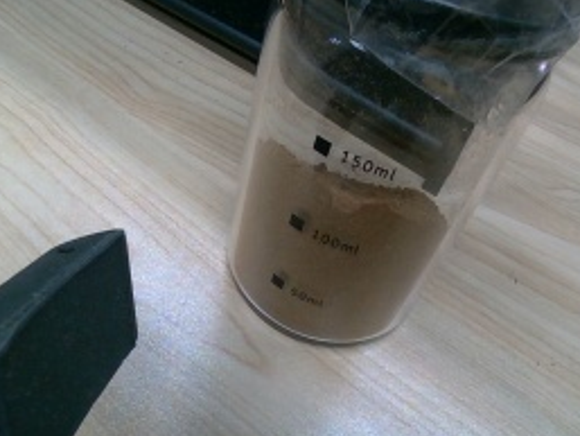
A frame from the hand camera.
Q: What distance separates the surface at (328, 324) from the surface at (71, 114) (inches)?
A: 4.0 inches
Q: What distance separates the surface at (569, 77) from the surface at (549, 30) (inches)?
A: 8.7 inches
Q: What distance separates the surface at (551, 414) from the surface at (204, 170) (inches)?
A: 4.4 inches
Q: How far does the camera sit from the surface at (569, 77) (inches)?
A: 9.6 inches
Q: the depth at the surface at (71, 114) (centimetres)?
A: 15.1 centimetres
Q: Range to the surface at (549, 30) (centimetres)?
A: 5.9 centimetres
